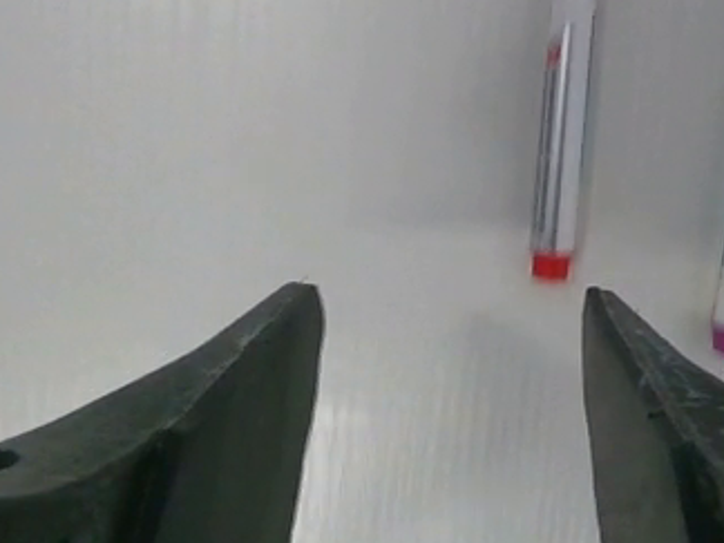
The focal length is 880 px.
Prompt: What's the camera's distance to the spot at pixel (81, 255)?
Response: Somewhere near 23 centimeters.

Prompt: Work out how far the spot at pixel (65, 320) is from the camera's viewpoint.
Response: The depth is 23 centimeters.

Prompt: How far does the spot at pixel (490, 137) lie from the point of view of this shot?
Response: I'd estimate 21 centimeters.

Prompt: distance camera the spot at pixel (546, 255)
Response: Maybe 21 centimeters.

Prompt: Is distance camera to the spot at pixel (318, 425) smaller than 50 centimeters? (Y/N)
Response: Y

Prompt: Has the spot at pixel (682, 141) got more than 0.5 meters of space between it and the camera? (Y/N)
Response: N

